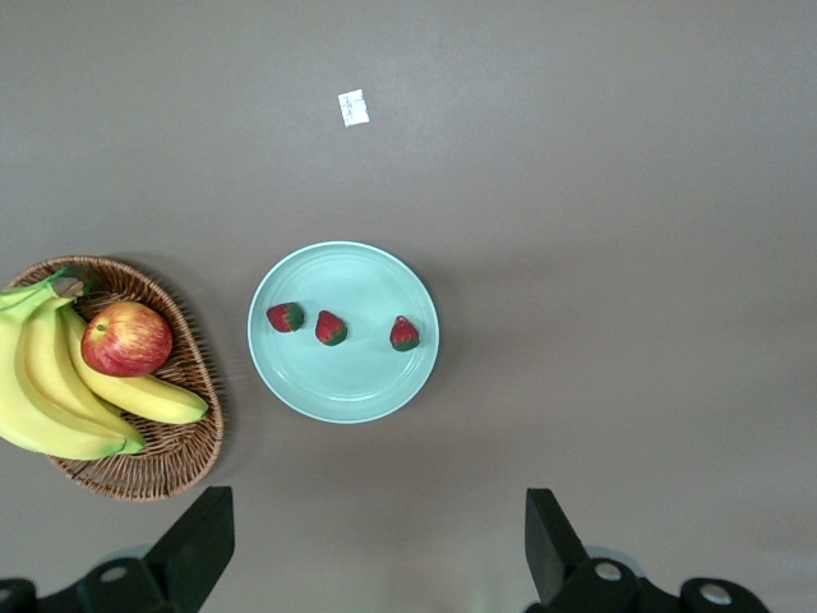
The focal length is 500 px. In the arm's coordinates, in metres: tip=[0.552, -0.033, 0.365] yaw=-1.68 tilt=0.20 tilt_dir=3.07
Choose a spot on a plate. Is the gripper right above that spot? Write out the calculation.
Plate: pixel (346, 385)
Going straight down, the gripper lands at: (399, 272)
Offset right in the picture ≈ -0.062 m
Offset up in the picture ≈ -0.126 m
Picture right, in the arm's axes = (cos(yaw), sin(yaw)) = (cos(-1.68), sin(-1.68)) = (-0.109, -0.994)
Picture up, in the arm's axes = (-sin(yaw), cos(yaw)) = (0.994, -0.109)
Move = offset right × picture right + offset up × picture up = -0.062 × (-0.109, -0.994) + (-0.126) × (0.994, -0.109) = (-0.118, 0.075) m
New position = tip + move = (0.552, -0.033) + (-0.118, 0.075) = (0.434, 0.042) m
Distance to move = √((-0.118)² + 0.075²) = 0.140 m
Lined up (within 0.02 m)? 0.140 ≥ 0.02, so no
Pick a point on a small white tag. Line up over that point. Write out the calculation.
Small white tag: pixel (354, 107)
Going straight down, the gripper lands at: (399, 272)
Offset right in the picture ≈ -0.041 m
Offset up in the picture ≈ 0.161 m
Picture right, in the arm's axes = (cos(yaw), sin(yaw)) = (cos(-1.68), sin(-1.68)) = (-0.109, -0.994)
Picture up, in the arm's axes = (-sin(yaw), cos(yaw)) = (0.994, -0.109)
Move = offset right × picture right + offset up × picture up = -0.041 × (-0.109, -0.994) + 0.161 × (0.994, -0.109) = (0.165, 0.023) m
New position = tip + move = (0.552, -0.033) + (0.165, 0.023) = (0.717, -0.010) m
Distance to move = √(0.165² + 0.023²) = 0.167 m
Already lined up (within 0.02 m)? 0.167 ≥ 0.02, so no
